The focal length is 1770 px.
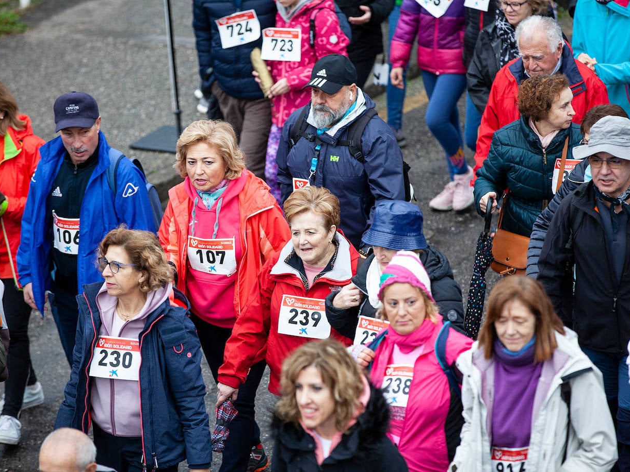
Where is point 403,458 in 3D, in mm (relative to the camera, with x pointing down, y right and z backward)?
(865, 343, -6877)

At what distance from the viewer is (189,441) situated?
339 inches

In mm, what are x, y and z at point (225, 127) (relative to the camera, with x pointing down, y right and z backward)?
(-643, -532, -10474)

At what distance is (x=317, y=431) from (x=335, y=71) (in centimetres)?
425

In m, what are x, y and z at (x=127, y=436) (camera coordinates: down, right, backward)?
(0.98, -0.92, -8.65)

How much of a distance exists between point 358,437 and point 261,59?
765cm

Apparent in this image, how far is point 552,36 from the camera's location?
1106 centimetres

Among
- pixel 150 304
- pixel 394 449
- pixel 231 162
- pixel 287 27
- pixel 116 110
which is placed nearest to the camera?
pixel 394 449

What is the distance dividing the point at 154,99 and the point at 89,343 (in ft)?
41.5

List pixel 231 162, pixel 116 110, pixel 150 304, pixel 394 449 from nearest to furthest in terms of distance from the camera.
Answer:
pixel 394 449 → pixel 150 304 → pixel 231 162 → pixel 116 110

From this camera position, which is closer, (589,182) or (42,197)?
(589,182)

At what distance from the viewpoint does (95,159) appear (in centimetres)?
1074

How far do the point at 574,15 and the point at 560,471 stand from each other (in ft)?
21.8

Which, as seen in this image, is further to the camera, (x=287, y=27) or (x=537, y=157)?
(x=287, y=27)

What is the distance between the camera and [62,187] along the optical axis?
1070 centimetres

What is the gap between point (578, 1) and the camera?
13001 millimetres

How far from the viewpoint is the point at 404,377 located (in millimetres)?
7580

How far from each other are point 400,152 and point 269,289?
5.03ft

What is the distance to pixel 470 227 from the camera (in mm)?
15545

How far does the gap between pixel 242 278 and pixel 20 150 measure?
2.47 metres

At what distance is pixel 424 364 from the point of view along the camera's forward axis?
24.9ft

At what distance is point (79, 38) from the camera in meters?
24.3

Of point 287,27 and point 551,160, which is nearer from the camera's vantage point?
point 551,160
